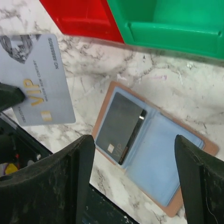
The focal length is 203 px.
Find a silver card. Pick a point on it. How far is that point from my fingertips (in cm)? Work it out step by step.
Where the fingertips would meet: at (133, 139), depth ≈ 14.9 cm
Silver card: at (30, 79), depth ≈ 16.7 cm
Forward = object depth - fingertip depth = 16.7 - 14.9 = 1.8 cm
Right of the fingertips ≈ -8.6 cm
Down from the fingertips ≈ -4.7 cm
Total distance = sqrt(forward^2 + right^2 + down^2) = sqrt(1.8^2 + (-8.6)^2 + (-4.7)^2) = 10.0 cm
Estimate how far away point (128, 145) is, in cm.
26.3
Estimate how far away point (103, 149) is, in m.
0.288
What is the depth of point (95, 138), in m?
0.294
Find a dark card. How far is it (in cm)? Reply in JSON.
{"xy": [121, 122], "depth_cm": 26.7}
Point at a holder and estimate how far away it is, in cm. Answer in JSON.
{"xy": [161, 158], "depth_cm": 23.8}
